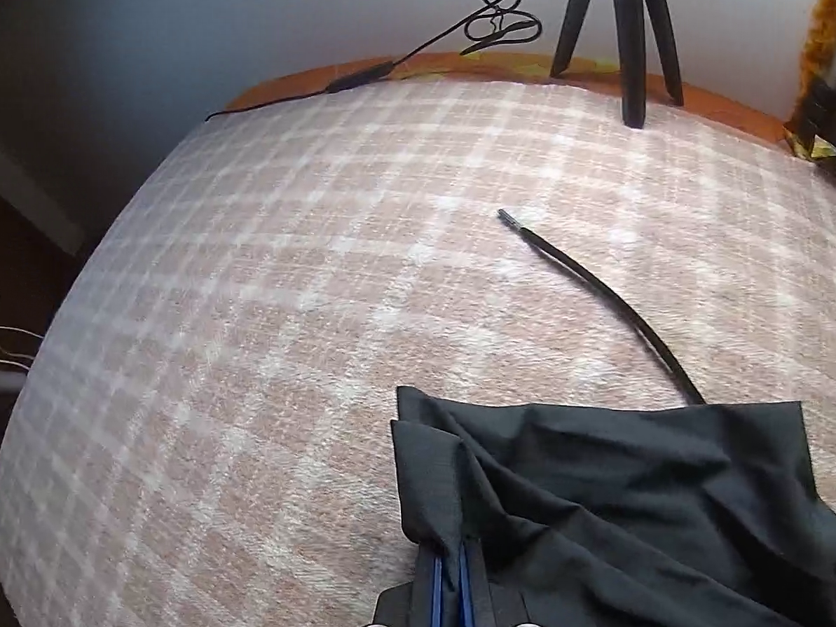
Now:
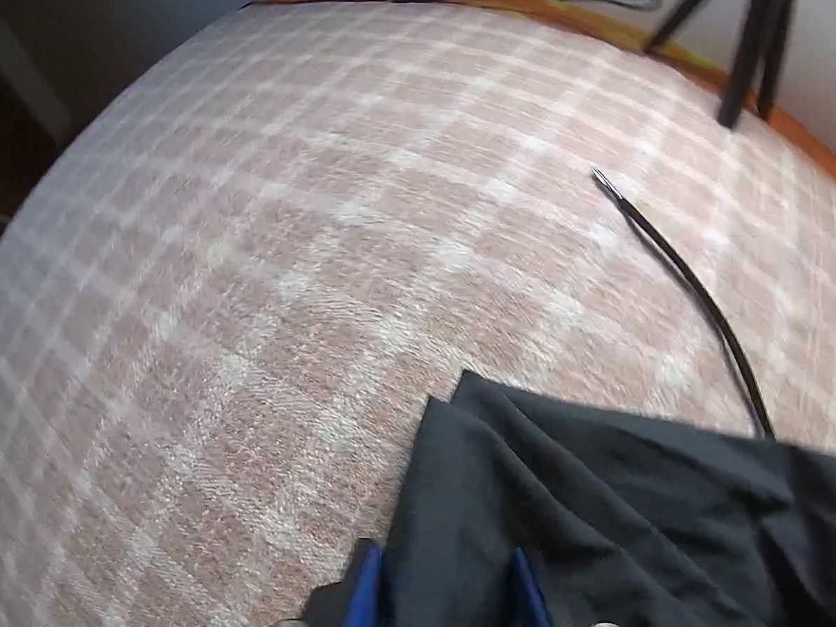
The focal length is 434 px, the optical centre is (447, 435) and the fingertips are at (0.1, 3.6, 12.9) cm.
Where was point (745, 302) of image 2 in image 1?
[660, 288]
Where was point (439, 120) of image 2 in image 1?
[368, 203]
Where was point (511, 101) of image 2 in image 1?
[428, 168]
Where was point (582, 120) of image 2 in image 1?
[490, 166]
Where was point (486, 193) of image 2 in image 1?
[408, 258]
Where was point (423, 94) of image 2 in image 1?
[355, 181]
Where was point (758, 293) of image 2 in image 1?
[675, 275]
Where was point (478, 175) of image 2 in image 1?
[401, 244]
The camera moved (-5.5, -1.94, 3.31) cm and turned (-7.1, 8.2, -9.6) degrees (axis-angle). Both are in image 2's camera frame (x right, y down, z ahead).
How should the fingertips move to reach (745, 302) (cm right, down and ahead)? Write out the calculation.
Same point in image 1: (660, 288)
Lens distortion: too large to triangulate
Depth by eye ≈ 17.9 cm
Right of the camera ≈ 15.6 cm
Down from the camera ≈ -6.9 cm
Offset = (right, down, depth) − fingertips = (15.6, -6.9, 17.9) − (0.1, 3.6, 12.9) = (15.5, -10.5, 5.0) cm
If I closed now, would that point be between the fingertips? no
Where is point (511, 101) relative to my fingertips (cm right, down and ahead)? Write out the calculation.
Same point in image 1: (428, 168)
Lens distortion: too large to triangulate
Depth by eye ≈ 20.8 cm
Right of the camera ≈ 4.0 cm
Down from the camera ≈ -20.8 cm
Offset = (right, down, depth) − fingertips = (4.0, -20.8, 20.8) − (0.1, 3.6, 12.9) = (3.9, -24.4, 7.9) cm
If I closed now, would that point be between the fingertips? no
